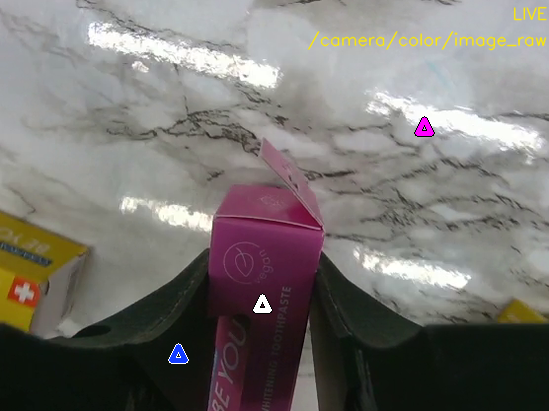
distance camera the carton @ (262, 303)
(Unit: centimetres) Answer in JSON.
{"value_cm": 11.7}
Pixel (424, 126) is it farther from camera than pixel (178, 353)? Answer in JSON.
{"value": true}
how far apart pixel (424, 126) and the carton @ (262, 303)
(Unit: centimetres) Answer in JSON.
{"value_cm": 9.7}
